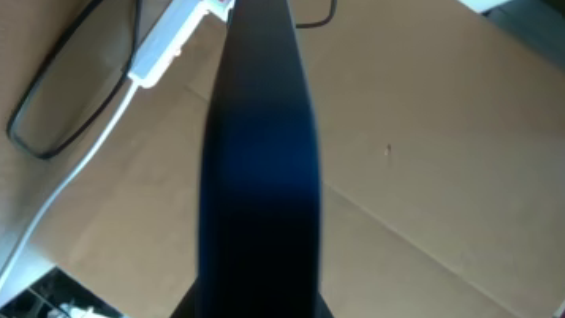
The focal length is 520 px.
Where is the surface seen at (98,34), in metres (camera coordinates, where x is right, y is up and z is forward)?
(-0.143, 0.097, 0.388)

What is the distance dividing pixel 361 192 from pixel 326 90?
0.197 metres

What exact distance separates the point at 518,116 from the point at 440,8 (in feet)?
0.795

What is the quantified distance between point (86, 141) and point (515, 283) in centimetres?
78.9

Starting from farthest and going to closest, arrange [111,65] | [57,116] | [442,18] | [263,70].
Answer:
[442,18]
[111,65]
[57,116]
[263,70]

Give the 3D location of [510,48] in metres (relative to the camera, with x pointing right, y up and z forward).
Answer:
(0.419, 0.205, 0.945)

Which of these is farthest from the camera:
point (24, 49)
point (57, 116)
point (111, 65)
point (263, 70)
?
point (111, 65)

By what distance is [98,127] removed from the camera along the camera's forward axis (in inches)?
22.60

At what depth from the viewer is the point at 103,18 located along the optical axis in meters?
0.375

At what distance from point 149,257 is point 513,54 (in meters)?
0.774

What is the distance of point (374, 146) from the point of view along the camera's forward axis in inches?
37.71

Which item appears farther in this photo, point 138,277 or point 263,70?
point 138,277

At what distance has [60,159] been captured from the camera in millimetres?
526

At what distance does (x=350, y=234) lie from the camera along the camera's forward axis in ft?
3.178

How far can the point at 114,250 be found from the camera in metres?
0.980

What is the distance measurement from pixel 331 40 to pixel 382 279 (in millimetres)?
449

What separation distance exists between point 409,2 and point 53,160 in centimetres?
70.7

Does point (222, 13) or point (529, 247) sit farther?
point (529, 247)

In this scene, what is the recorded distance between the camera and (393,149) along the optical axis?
95.8cm

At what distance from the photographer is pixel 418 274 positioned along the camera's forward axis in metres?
0.969

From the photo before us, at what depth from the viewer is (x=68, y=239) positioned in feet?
2.980

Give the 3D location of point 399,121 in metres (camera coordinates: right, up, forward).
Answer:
(0.215, 0.071, 0.955)

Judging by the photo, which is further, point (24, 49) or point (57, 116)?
point (57, 116)
